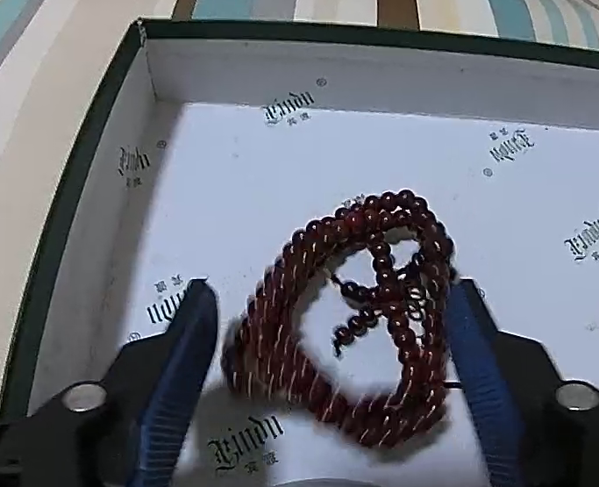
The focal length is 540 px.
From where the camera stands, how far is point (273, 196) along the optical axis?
0.532ft

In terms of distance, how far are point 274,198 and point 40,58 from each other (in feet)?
0.38

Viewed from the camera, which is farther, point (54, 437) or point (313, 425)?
point (313, 425)

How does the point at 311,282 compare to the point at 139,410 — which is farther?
the point at 311,282

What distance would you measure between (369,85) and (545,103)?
63mm

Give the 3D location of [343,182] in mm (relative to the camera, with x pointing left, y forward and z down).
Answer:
(-13, 165, -19)

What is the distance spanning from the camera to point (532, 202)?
0.16 metres

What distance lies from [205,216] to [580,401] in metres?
0.12

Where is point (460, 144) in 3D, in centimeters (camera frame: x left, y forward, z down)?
(-5.4, 17.3, -3.2)

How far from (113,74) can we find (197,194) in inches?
1.73

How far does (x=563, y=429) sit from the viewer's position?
0.238 feet

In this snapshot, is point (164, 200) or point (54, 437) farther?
point (164, 200)

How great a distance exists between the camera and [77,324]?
127 millimetres

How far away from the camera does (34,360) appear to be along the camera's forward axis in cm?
10.7

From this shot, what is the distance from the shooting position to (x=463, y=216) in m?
0.16

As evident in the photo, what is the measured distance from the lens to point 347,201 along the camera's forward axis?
162mm

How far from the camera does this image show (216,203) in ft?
0.53
